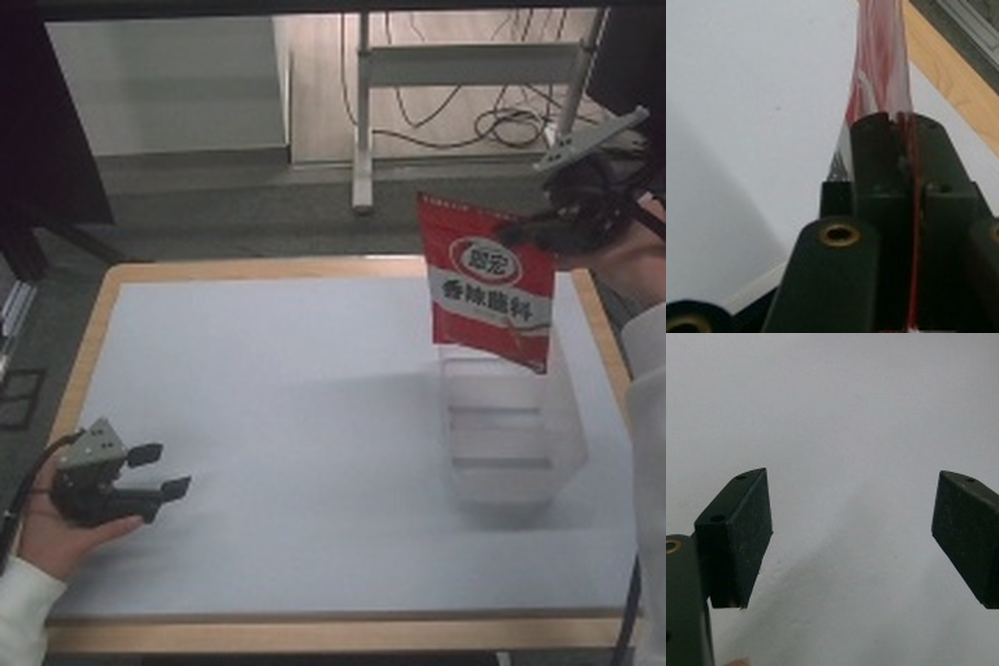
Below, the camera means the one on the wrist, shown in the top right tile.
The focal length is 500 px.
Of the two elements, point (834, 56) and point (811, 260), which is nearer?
point (811, 260)

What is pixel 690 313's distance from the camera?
62mm

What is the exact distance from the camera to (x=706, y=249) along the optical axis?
0.36 meters

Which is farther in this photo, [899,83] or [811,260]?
[899,83]

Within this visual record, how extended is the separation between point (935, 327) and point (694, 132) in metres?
0.34

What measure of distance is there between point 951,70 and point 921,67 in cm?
3.0

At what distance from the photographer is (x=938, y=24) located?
4.391 ft

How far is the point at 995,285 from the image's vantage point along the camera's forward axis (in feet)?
0.21

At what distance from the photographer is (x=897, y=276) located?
84 millimetres

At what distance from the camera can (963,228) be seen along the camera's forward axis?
79mm

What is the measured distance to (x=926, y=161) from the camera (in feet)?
0.29

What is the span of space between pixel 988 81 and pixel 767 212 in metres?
1.04

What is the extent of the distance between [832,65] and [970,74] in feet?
0.46

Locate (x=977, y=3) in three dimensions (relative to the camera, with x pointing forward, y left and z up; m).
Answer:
(1.393, -0.419, 0.471)

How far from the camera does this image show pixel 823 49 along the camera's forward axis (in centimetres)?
44.4

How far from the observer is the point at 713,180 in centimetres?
38.0

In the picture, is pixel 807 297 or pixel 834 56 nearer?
pixel 807 297

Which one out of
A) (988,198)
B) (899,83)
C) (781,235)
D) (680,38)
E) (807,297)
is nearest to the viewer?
(807,297)

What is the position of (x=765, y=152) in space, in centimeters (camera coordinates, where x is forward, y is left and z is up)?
(39.4, 5.2, 1.1)

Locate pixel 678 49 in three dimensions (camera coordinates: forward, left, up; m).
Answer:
(0.425, 0.131, 0.101)

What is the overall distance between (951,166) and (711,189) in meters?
0.31

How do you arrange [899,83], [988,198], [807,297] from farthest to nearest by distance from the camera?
[988,198]
[899,83]
[807,297]

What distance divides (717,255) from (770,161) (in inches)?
3.18
